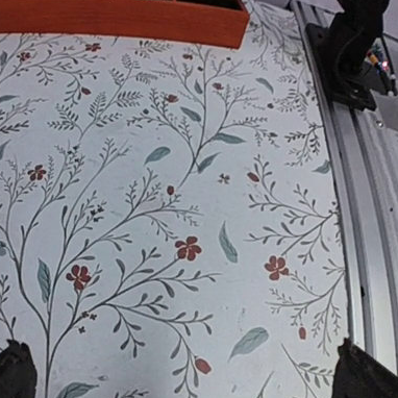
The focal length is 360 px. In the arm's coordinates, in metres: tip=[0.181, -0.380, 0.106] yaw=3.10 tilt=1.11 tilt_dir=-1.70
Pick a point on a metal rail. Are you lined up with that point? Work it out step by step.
Metal rail: at (393, 217)
Spot straight below the gripper: (149, 395)
Gap right in the picture ≈ 0.212 m
Gap up in the picture ≈ 0.138 m
Picture right, in the arm's axes = (cos(yaw), sin(yaw)) = (cos(3.10), sin(3.10)) = (-0.999, 0.042)
Picture up, in the arm's axes = (-sin(yaw), cos(yaw)) = (-0.042, -0.999)
Move = gap right × picture right + gap up × picture up = 0.212 × (-0.999, 0.042) + 0.138 × (-0.042, -0.999) = (-0.218, -0.129) m
Goal = tip + move = (0.181, -0.380) + (-0.218, -0.129) = (-0.037, -0.509) m
Length of the move = √((-0.218)² + (-0.129)²) = 0.253 m
Lined up (within 0.02 m)? 0.253 ≥ 0.02, so no
